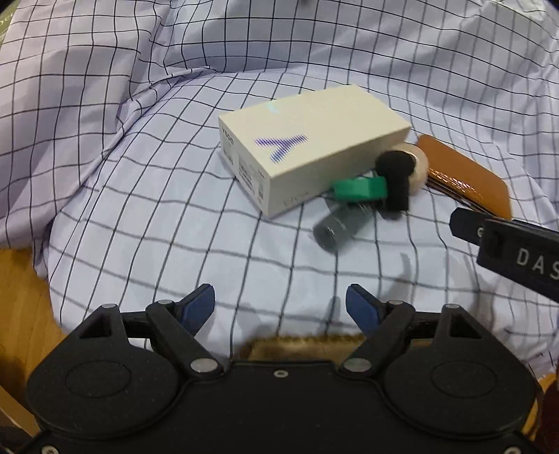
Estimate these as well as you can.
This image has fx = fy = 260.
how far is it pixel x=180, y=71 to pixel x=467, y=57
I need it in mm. roughly 461 mm
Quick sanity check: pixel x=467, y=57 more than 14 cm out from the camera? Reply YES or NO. YES
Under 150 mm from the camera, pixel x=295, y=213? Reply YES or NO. NO
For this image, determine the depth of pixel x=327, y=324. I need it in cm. I'd estimate 17.6 cm.
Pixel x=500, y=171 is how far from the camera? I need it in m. Depth: 0.291 m.
